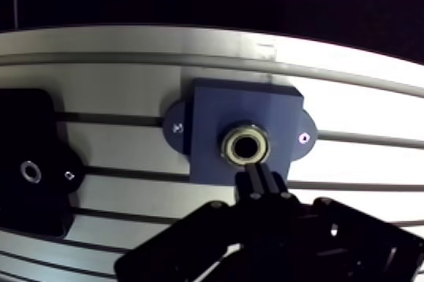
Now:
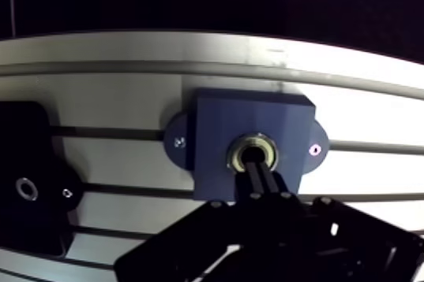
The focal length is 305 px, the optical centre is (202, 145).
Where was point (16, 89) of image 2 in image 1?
[23, 77]
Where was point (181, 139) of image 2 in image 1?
[179, 125]
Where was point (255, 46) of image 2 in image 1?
[246, 41]
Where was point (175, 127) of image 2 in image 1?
[174, 114]
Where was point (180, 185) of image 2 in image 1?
[177, 169]
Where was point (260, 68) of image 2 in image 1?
[251, 61]
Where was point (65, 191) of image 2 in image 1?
[67, 173]
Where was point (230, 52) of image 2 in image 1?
[223, 46]
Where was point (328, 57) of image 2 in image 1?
[317, 52]
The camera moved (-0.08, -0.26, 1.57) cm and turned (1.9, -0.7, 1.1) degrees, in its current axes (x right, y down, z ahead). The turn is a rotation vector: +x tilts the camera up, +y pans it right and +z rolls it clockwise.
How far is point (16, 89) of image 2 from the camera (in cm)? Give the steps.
Same point in image 1: (23, 77)
Lens distortion: too large to triangulate
Estimated depth ≈ 20.2 cm
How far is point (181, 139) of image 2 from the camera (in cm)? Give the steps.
Same point in image 1: (179, 125)
Lens distortion: small
Without the rotation = (179, 125) rotated by (-1.9, 0.7, -1.1) degrees = (182, 136)
Disparity in y = 136 − 139 = -3 px, too small to triangulate
Estimated depth ≈ 20.8 cm
